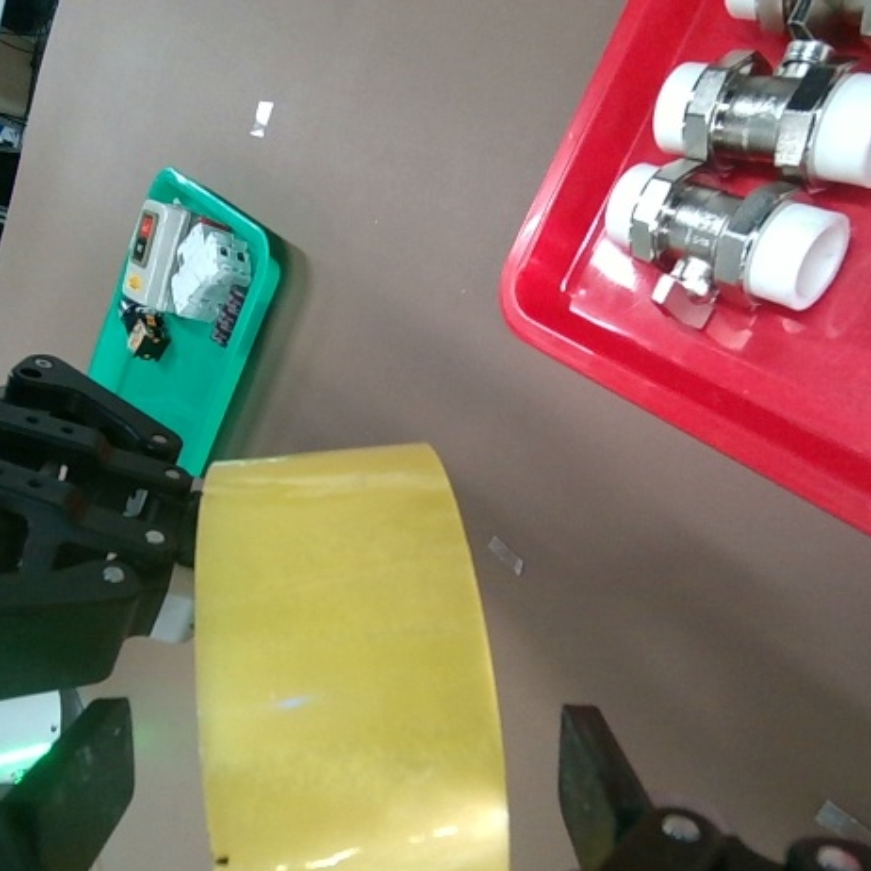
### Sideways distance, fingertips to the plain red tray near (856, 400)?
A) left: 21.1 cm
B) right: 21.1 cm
B) right: 21.1 cm

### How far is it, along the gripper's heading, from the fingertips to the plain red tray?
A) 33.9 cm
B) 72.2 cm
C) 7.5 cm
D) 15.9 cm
D) 15.9 cm

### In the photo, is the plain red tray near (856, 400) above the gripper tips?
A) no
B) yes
B) yes

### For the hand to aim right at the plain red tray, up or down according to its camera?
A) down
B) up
B) up

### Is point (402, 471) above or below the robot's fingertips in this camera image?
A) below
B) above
B) above

